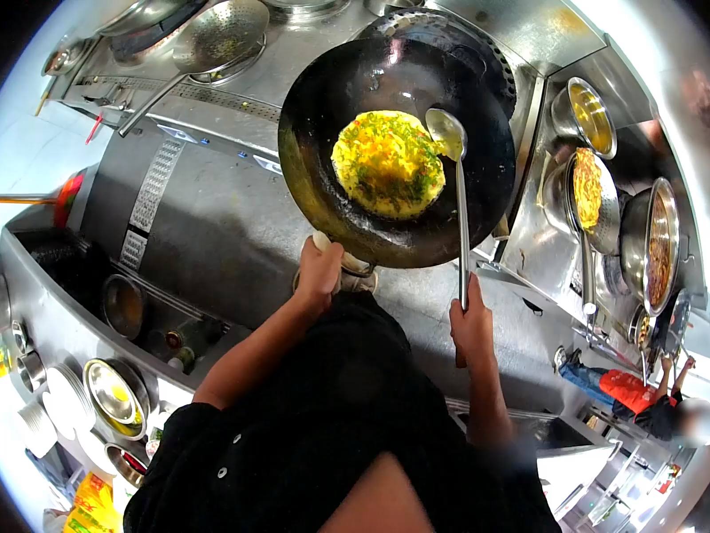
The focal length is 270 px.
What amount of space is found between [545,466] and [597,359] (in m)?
1.699

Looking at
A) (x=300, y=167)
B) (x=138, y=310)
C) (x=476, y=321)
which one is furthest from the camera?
(x=138, y=310)

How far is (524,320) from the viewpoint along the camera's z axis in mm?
1661

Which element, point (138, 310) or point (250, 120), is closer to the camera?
point (250, 120)

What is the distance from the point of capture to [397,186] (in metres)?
0.593

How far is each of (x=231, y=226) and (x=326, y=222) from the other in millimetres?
1108

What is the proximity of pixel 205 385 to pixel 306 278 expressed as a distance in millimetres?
226

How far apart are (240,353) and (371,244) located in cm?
29.2

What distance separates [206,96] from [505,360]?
2.192m

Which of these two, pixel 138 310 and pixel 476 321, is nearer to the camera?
pixel 476 321

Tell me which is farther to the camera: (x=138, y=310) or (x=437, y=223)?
(x=138, y=310)

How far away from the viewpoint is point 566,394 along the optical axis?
200.5cm

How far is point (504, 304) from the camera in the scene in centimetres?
157.2

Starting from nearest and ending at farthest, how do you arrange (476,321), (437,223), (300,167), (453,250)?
1. (476,321)
2. (300,167)
3. (453,250)
4. (437,223)

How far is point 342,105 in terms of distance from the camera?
514 mm

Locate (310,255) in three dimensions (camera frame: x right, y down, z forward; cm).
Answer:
(-6.8, -1.8, 42.2)

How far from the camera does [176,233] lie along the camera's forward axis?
1.306m

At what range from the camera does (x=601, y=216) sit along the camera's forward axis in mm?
577

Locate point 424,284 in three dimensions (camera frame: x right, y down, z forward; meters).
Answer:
(0.389, 0.100, 1.497)

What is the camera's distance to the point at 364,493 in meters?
0.165

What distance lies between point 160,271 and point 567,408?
146.31 inches

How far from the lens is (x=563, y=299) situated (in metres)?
0.755

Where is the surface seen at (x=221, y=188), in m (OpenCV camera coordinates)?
(-0.717, -0.423, 1.306)
